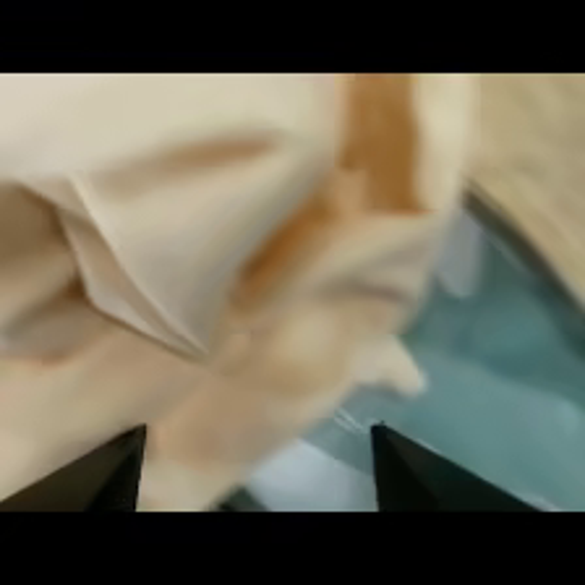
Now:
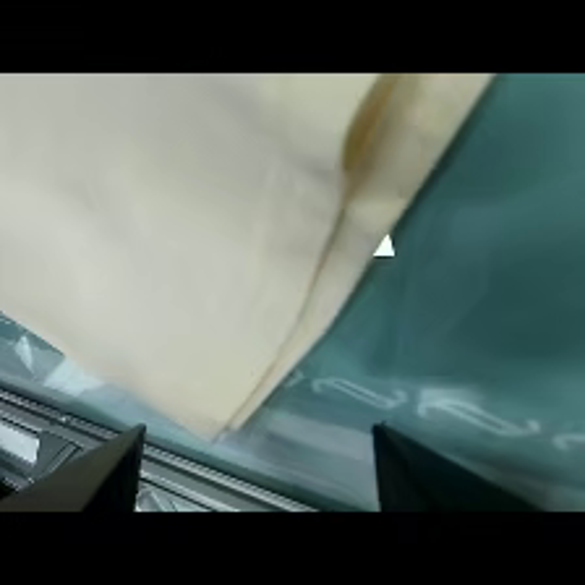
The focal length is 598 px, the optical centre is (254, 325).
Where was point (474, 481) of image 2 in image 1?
on the gripper
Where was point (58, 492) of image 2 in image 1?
on the gripper
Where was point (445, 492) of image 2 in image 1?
on the gripper
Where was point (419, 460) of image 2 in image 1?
on the gripper
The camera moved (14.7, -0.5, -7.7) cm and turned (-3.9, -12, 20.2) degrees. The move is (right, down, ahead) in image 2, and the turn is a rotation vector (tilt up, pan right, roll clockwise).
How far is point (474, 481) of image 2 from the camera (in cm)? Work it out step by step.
Same point in image 1: it moves with the camera, so can't triangulate
Depth ≈ 14.8 cm
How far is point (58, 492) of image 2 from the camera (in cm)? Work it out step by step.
Same point in image 1: it moves with the camera, so can't triangulate
Depth ≈ 14.0 cm
